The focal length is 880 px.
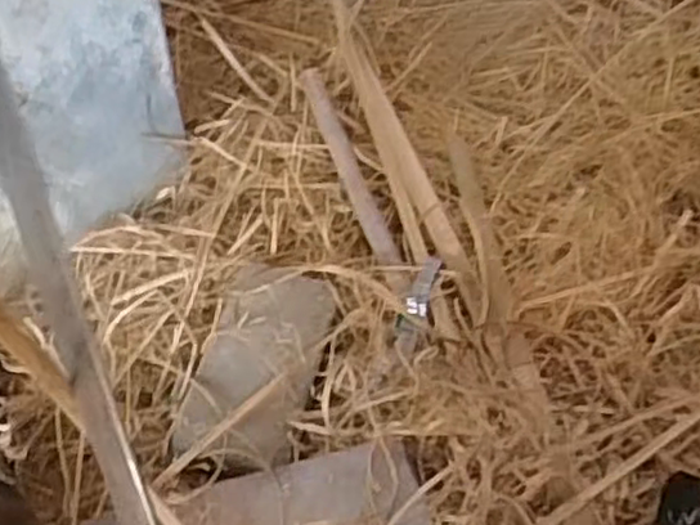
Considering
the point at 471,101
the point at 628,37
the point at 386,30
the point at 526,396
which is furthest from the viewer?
the point at 386,30

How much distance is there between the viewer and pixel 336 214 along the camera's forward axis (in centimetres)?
93.0

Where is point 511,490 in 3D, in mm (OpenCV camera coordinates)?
(121, 172, 670)

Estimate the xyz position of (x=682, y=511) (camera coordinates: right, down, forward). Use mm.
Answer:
(264, 198, 713)

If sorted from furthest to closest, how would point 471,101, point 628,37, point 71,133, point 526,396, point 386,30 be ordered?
point 386,30 → point 471,101 → point 628,37 → point 71,133 → point 526,396

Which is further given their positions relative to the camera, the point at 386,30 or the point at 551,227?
the point at 386,30

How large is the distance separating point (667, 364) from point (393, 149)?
340 millimetres

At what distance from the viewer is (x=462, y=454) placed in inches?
27.32

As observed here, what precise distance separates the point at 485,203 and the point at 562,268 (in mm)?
119

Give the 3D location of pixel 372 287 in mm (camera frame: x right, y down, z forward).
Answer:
(22, 24, 859)

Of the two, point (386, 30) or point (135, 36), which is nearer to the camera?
point (135, 36)

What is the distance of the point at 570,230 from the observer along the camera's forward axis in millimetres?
848

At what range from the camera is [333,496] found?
2.263 ft

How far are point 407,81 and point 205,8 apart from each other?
17.93 inches

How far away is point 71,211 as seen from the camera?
2.885 ft

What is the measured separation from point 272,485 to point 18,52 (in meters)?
0.43

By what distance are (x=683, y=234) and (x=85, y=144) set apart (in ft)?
1.84

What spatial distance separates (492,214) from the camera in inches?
35.61

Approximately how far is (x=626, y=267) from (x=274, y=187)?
36.0 cm

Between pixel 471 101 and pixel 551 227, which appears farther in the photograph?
pixel 471 101

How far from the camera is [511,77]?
1024 mm

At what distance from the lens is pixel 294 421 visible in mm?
761

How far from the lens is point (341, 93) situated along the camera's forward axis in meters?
1.02
